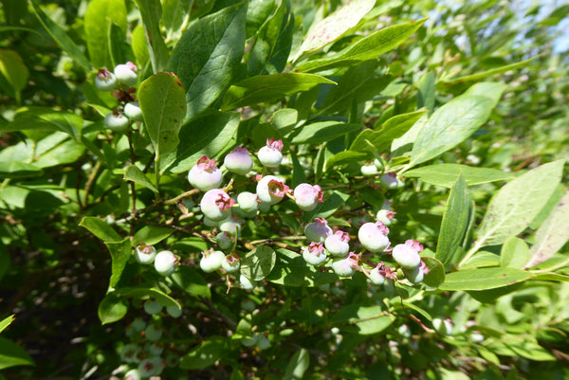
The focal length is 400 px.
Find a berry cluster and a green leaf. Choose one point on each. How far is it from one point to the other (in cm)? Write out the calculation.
Berry cluster: at (317, 232), depth: about 12.8 cm
Green leaf: at (365, 47), depth: about 13.0 cm
Gap in the image plane: about 6.1 cm
Depth gap = 13.0 - 12.8 = 0.2 cm
Distance = sqrt(gap in the image plane^2 + depth gap^2) = sqrt(6.1^2 + 0.2^2) = 6.1 cm
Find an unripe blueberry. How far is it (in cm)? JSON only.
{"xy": [205, 174], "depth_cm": 11.9}
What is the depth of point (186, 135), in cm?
13.2
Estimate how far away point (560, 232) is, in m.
0.149
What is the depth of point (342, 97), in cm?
16.8
